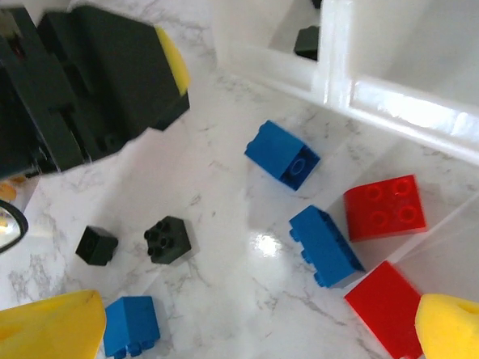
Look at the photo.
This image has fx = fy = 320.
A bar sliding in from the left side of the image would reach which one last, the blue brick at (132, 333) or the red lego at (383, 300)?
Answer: the red lego
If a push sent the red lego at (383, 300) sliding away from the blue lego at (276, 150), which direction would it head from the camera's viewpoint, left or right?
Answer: right
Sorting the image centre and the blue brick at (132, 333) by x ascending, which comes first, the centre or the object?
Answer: the object
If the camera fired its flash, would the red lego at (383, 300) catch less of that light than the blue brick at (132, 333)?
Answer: no
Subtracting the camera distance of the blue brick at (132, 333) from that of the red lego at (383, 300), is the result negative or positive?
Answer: negative
